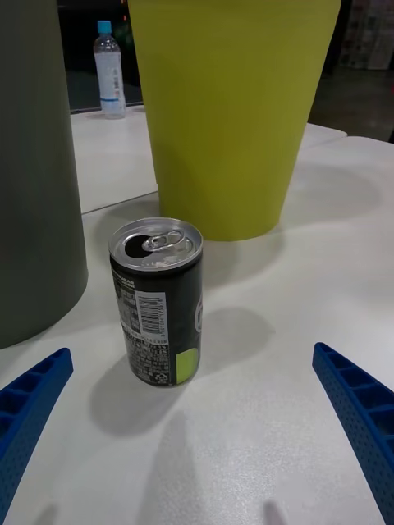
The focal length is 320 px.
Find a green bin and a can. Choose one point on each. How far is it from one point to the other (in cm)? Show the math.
Green bin: pixel (231, 107), depth ≈ 27.7 cm
Can: pixel (157, 311), depth ≈ 17.6 cm
Gap across the image ≈ 16.9 cm
Depth gap = 27.7 - 17.6 = 10.1 cm
Distance = √(gap across the image² + depth gap²) = √(16.9² + 10.1²) = 19.7 cm
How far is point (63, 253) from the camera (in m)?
0.25
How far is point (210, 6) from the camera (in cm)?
23.0
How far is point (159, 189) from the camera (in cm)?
38.8
